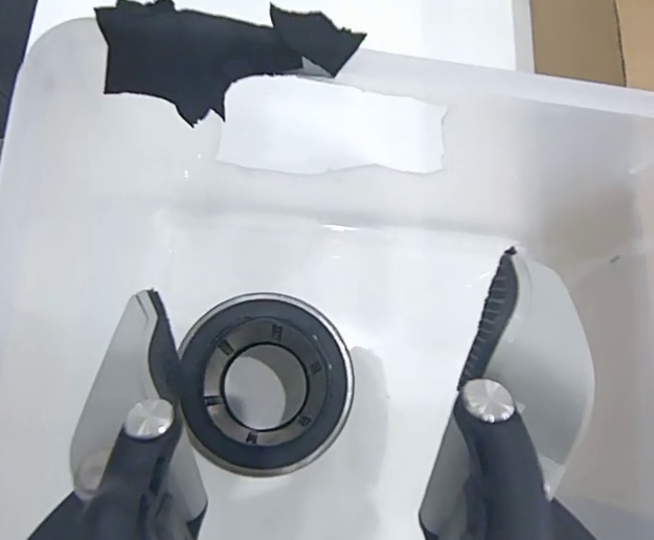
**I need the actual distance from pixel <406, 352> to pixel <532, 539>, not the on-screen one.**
approximately 15.0 cm

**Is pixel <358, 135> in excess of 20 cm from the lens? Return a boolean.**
false

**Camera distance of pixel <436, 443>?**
approximately 20.9 cm

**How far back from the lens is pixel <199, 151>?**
approximately 18.4 cm

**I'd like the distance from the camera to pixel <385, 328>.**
approximately 21.8 cm

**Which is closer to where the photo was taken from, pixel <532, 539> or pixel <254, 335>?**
pixel <532, 539>

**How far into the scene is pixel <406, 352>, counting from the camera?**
approximately 21.7 cm

